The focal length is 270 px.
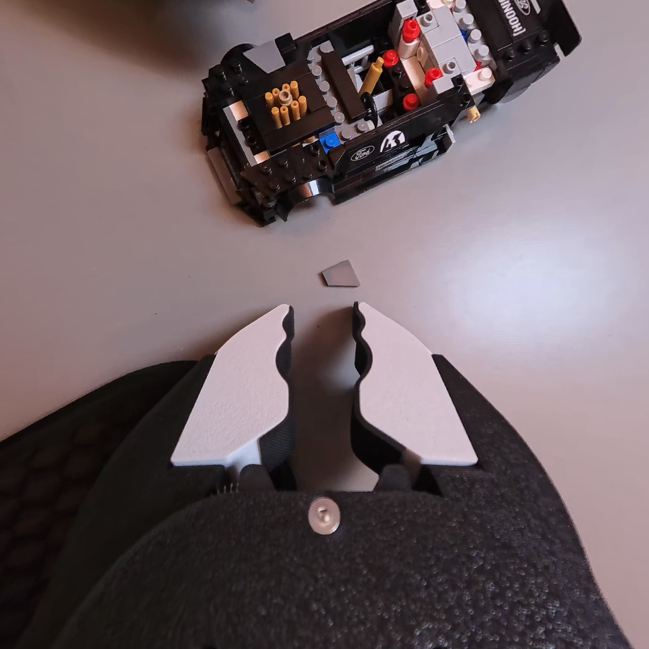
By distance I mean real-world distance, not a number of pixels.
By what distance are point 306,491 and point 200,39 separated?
0.25 m

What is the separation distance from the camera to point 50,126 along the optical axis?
14.9 cm

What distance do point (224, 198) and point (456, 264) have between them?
0.431ft

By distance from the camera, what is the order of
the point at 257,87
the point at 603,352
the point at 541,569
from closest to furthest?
the point at 541,569, the point at 257,87, the point at 603,352

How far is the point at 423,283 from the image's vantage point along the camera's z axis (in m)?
0.15

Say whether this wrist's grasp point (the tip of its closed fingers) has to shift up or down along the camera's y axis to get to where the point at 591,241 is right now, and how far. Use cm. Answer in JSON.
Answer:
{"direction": "up", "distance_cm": 3.7}

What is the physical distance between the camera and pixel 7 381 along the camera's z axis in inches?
5.76

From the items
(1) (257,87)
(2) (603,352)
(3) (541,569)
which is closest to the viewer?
(3) (541,569)

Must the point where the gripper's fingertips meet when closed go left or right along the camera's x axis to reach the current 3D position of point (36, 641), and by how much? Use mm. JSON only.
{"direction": "left", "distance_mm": 42}

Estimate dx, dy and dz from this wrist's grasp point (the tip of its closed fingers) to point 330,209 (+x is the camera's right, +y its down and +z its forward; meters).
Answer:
(0.003, -0.055, 0.004)

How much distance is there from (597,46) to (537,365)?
0.18 m

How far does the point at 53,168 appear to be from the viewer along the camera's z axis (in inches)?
5.85

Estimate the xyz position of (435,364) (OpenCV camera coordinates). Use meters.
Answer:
(0.037, 0.013, 0.089)

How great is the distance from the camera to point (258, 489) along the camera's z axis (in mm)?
56

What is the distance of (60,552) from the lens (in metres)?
0.12

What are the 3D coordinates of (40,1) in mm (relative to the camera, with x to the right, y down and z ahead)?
(-156, -178, 150)

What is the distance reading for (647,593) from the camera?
0.14 m

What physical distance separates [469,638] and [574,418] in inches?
6.25

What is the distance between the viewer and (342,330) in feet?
0.48

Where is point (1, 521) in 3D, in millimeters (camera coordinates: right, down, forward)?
(-148, 90, 125)

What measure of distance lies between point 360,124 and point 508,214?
3.66 inches

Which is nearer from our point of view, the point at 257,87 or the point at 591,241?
the point at 257,87

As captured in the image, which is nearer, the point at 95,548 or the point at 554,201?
the point at 95,548

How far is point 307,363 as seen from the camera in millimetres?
147

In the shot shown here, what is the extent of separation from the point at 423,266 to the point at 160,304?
5.68 inches

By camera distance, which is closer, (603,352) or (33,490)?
(33,490)

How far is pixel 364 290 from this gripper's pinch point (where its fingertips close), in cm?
2.5
